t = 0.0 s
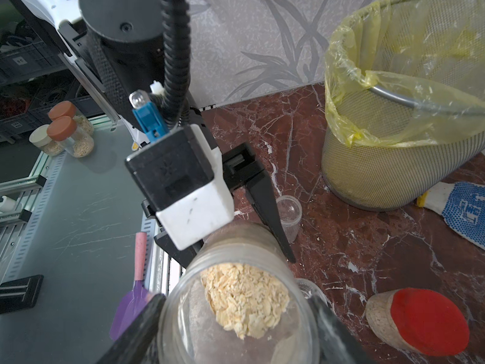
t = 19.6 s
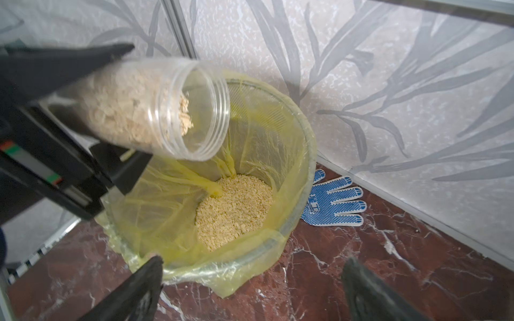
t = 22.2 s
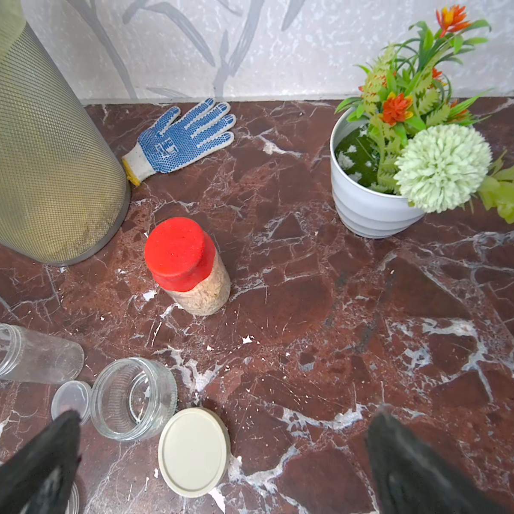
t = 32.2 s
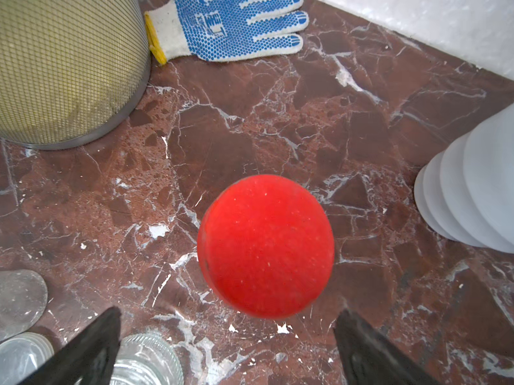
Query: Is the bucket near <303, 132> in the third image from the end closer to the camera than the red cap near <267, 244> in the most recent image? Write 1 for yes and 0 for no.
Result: 0
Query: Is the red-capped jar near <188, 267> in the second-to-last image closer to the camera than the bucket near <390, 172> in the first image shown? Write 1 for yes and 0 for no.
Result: 1
